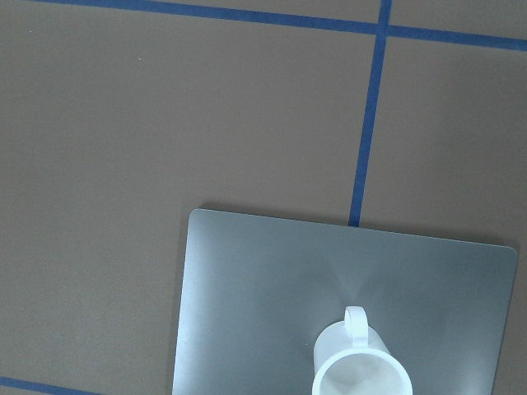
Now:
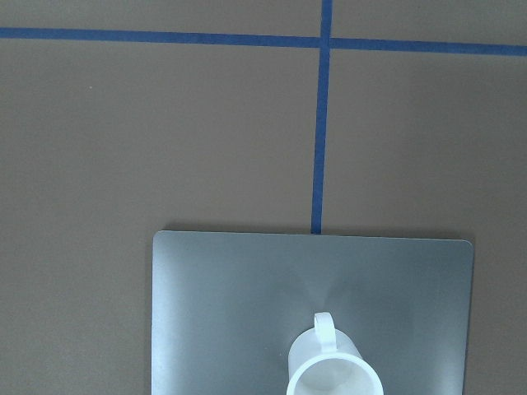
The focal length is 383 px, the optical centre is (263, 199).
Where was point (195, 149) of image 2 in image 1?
[238, 129]
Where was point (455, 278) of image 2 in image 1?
[495, 285]
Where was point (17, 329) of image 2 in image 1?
[50, 292]
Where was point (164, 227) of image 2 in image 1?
[201, 205]
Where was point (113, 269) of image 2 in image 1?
[147, 242]
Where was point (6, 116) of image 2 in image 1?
[54, 82]
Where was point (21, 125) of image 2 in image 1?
[69, 92]
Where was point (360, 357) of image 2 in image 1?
[391, 355]
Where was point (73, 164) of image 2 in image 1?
[117, 134]
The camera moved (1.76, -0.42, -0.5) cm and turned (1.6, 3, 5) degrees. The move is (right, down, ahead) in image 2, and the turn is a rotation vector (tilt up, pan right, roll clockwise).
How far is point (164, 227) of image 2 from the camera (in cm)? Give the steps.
Match in image 1: (201, 205)
Lens distortion: small
Corrected for the turn = (201, 205) rotated by (-1.6, -3, -5) degrees = (181, 222)
Disparity in x = 181 - 164 = 17 px
Pixels from centre = 181 - 263 = -82 px
Depth = (focal length × move right - pixels from centre × move ahead) / disparity = (383 × 1.76 - (-82) × (-0.5)) / 17 = (674.08 - 41) / 17 = 633.08 / 17 = 37.2 cm
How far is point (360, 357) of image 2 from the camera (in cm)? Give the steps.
Match in image 1: (391, 355)
Lens distortion: small
Corrected for the turn = (391, 355) rotated by (-1.6, -3, -5) degrees = (384, 354)
Disparity in x = 384 - 360 = 24 px
Pixels from centre = 384 - 263 = 121 px
Depth = (focal length × move right - pixels from centre × move ahead) / disparity = (383 × 1.76 - 121 × (-0.5)) / 24 = (674.08 - (-60.5)) / 24 = 734.58 / 24 = 30.6 cm
